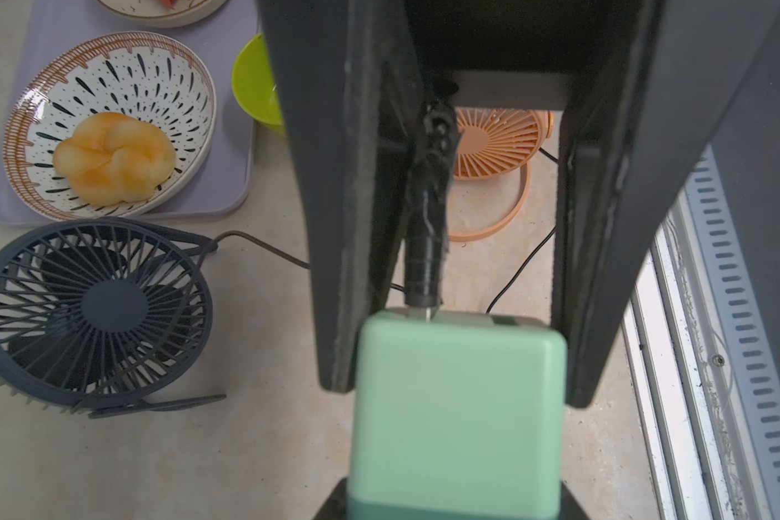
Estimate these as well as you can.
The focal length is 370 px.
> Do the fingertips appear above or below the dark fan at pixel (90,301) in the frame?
below
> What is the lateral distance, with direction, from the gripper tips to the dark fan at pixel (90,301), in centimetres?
left by 23.6 centimetres
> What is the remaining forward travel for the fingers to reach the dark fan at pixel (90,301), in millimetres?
approx. 157 millimetres
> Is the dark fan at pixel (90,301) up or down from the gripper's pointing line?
down
